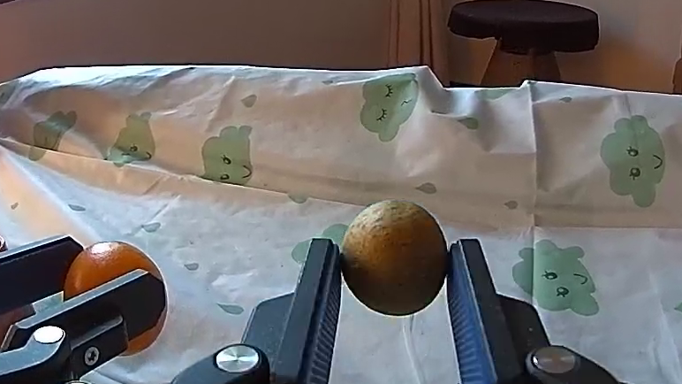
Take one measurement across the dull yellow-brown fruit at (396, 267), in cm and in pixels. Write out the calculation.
Actual size ≈ 2.6 cm
Opposite edges: (387, 201), (403, 315)
Apparent size = √((403 − 387)² + (315 − 201)²) = 115 px
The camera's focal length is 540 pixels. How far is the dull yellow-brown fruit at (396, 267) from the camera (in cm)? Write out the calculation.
Depth = focal length × actual size ÷ apparent size = 540 × 2.6 ÷ 115 = 12.2 cm
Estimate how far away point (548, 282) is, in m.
0.269
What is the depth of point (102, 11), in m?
1.269
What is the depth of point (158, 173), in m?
0.380
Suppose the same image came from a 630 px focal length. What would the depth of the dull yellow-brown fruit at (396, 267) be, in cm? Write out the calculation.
Depth = focal length × actual size ÷ apparent size = 630 × 2.6 ÷ 115 = 14.2 cm
